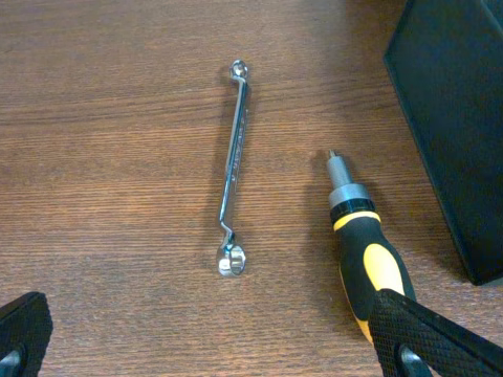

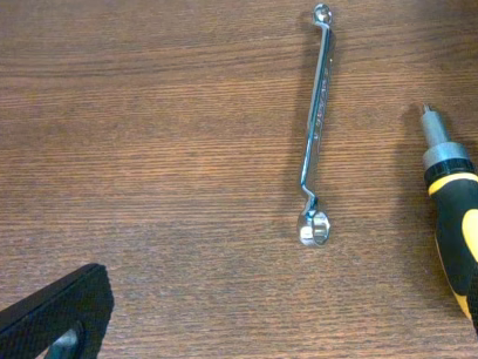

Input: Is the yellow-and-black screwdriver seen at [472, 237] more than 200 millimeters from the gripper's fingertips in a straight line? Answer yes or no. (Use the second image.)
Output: no
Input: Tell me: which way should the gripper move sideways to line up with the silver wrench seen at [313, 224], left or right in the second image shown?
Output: right
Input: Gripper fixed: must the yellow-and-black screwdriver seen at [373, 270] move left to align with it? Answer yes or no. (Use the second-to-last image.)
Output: yes
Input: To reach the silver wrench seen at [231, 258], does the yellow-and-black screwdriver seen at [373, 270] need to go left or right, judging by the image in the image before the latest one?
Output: left
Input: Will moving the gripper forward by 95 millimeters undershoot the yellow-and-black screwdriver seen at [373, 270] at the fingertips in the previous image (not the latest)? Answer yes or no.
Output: no
